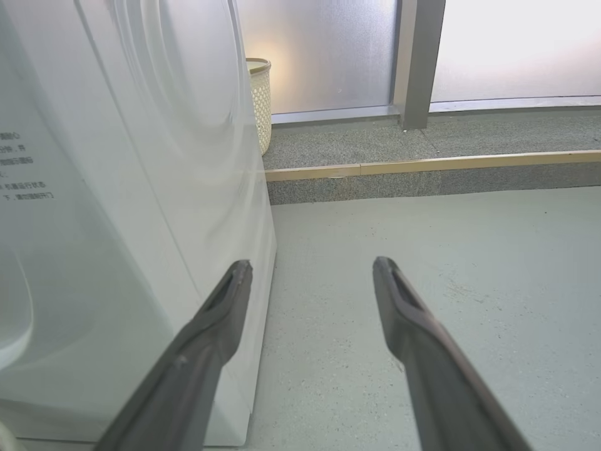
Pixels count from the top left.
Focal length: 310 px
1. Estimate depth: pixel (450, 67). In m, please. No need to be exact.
1.00 m
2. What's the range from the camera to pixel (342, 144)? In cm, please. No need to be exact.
99 cm
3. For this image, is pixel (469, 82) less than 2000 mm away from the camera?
Yes
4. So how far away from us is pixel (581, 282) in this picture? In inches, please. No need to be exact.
25 in
